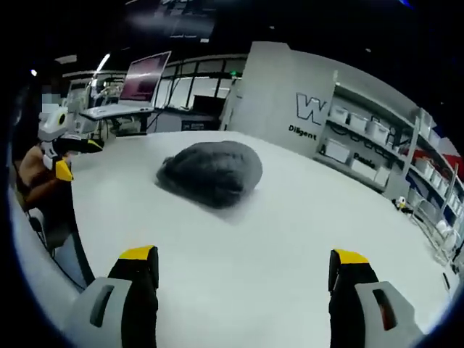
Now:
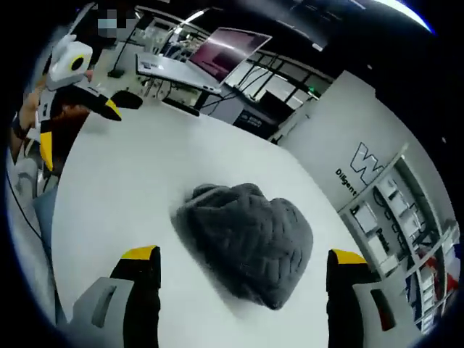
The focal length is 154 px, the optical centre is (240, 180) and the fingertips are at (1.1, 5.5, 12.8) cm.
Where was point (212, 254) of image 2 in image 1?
[186, 182]
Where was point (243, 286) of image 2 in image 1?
[216, 189]
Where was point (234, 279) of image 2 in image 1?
[208, 191]
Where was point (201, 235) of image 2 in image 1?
[175, 174]
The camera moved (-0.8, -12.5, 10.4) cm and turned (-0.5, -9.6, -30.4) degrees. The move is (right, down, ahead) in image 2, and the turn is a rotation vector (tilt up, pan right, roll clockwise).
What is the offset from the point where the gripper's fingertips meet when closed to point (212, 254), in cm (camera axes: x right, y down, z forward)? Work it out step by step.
Same point in image 1: (186, 182)
Lens distortion: too large to triangulate
Depth ≈ 16.7 cm
Right of the camera ≈ -3.4 cm
Down from the camera ≈ 9.0 cm
Offset = (right, down, depth) - fingertips = (-3.4, 9.0, 16.7) - (1.1, 5.5, 12.8) = (-4.5, 3.5, 3.9) cm
Between the fingers? no
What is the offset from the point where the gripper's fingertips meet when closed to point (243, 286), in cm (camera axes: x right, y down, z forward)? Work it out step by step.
Same point in image 1: (216, 189)
Lens distortion: too large to triangulate
Depth ≈ 15.0 cm
Right of the camera ≈ 0.5 cm
Down from the camera ≈ 12.5 cm
Offset = (right, down, depth) - fingertips = (0.5, 12.5, 15.0) - (1.1, 5.5, 12.8) = (-0.6, 7.0, 2.2) cm
Between the fingers? no
